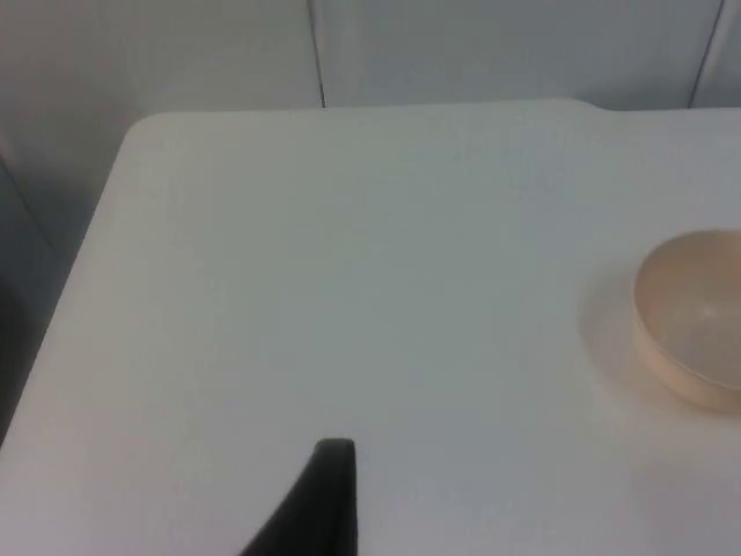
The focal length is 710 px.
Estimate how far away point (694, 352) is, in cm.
54.8
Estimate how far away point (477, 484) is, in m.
0.489
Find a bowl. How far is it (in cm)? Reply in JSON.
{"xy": [695, 319], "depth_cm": 56.8}
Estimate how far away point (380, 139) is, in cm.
74.4
